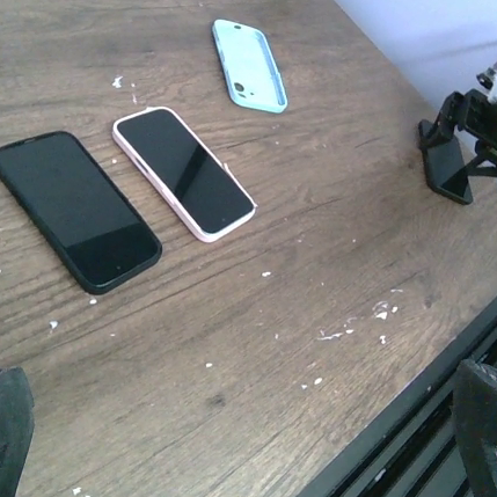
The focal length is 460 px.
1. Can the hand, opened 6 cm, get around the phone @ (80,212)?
no
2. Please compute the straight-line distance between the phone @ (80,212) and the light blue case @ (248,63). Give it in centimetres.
33 cm
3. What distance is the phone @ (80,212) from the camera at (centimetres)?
37 cm
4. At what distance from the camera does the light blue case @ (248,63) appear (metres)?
0.59 m
